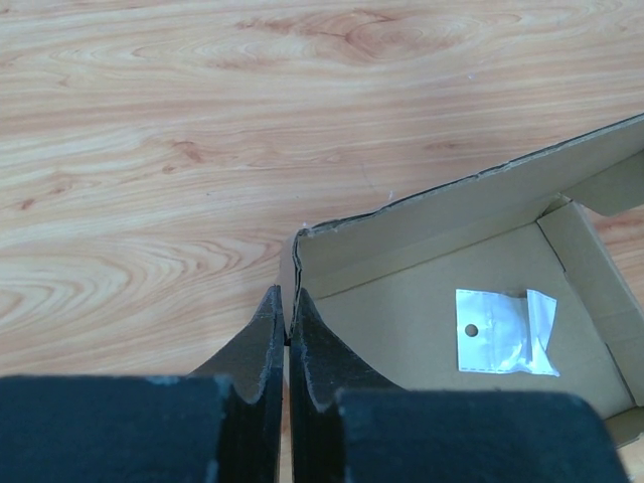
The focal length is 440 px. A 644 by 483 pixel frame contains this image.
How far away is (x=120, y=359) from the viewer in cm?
25.2

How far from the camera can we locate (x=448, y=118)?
0.335 meters

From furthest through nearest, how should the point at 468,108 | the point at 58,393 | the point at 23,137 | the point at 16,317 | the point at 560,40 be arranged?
the point at 560,40 > the point at 468,108 > the point at 23,137 > the point at 16,317 > the point at 58,393

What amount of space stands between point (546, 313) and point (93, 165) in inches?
12.44

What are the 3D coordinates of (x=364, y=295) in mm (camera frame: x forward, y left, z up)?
(272, -26, -33)

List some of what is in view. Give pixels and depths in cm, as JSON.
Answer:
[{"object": "white packet", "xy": [501, 332], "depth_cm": 27.5}]

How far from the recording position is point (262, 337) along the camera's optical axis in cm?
9.8

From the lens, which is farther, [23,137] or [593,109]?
[593,109]

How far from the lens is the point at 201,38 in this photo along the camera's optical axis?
0.337m

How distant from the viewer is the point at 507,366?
0.269 m

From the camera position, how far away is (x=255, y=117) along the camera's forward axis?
31.8 cm

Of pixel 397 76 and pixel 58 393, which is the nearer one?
pixel 58 393

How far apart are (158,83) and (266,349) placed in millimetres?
291

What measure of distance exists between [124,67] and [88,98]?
0.119 feet

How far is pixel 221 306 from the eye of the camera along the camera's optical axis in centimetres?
27.0

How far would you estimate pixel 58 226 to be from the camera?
0.900 feet

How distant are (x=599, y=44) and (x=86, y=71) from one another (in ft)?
1.354

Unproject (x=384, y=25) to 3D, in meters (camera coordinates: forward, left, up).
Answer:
(0.359, -0.050, 0.176)
